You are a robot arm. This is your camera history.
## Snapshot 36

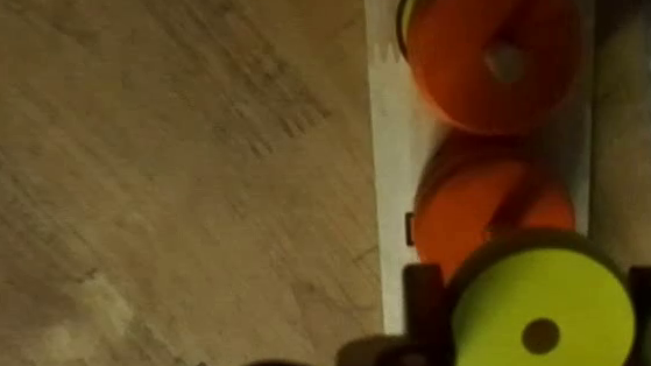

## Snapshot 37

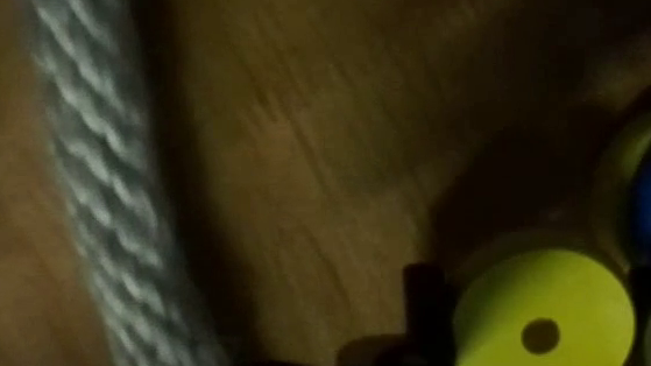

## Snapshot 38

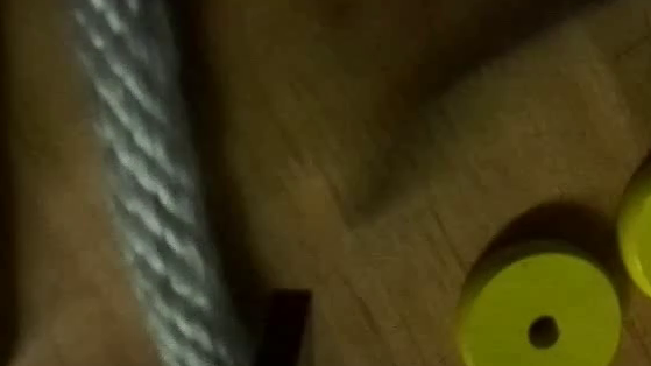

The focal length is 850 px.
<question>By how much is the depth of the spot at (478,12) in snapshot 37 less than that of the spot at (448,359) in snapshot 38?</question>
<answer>2.6 cm</answer>
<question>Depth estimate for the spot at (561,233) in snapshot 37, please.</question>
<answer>15.6 cm</answer>
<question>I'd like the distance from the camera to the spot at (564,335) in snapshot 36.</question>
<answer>15.7 cm</answer>
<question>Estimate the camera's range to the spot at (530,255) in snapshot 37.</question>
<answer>15.1 cm</answer>
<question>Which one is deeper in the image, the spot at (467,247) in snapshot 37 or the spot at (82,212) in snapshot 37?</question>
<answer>the spot at (467,247) in snapshot 37</answer>
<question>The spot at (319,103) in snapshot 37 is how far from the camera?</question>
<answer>16.4 cm</answer>
